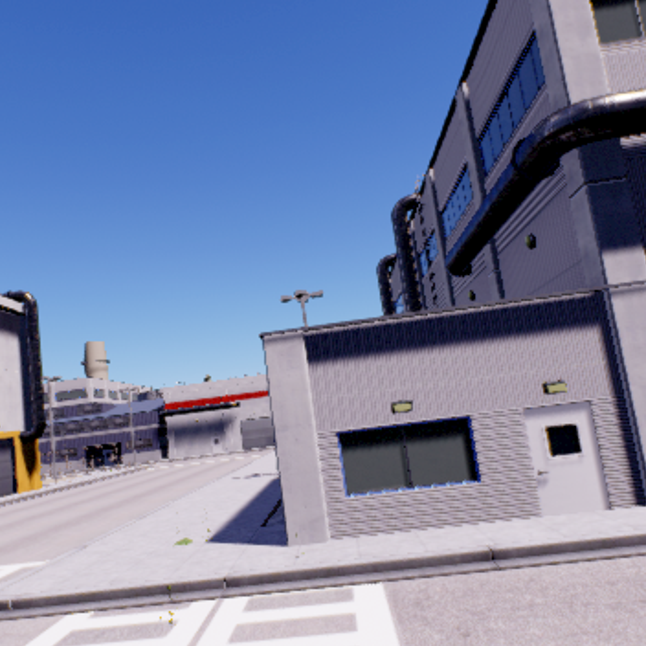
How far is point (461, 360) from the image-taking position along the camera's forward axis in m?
14.0

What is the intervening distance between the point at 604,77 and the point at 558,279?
5194 mm

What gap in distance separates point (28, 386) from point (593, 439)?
153ft

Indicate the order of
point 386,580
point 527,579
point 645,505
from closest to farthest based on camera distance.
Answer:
point 527,579 → point 386,580 → point 645,505

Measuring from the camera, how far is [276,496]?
75.5ft

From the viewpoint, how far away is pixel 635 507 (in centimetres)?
1337

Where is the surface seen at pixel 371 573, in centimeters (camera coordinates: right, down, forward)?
(87, 470, 1089)

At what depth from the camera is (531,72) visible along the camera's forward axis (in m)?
17.6

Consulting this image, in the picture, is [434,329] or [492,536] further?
[434,329]

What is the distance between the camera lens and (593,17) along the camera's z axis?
15.5 metres

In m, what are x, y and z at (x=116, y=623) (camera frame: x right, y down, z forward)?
(-3.56, 5.17, 9.65)

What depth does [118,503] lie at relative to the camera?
3011 centimetres

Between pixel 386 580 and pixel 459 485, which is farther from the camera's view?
pixel 459 485

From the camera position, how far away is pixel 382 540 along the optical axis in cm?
1274

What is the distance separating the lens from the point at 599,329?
46.2 ft

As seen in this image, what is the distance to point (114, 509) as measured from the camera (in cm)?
2763

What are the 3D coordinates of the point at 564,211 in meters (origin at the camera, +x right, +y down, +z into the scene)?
(6.33, -2.90, 16.27)

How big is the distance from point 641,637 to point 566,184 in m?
11.7

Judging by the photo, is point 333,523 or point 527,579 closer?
point 527,579

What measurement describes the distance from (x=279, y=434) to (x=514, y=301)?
627cm

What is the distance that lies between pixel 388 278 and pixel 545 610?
4327 cm

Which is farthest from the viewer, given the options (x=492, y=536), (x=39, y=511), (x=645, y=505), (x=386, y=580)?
(x=39, y=511)

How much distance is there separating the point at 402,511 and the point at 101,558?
297 inches
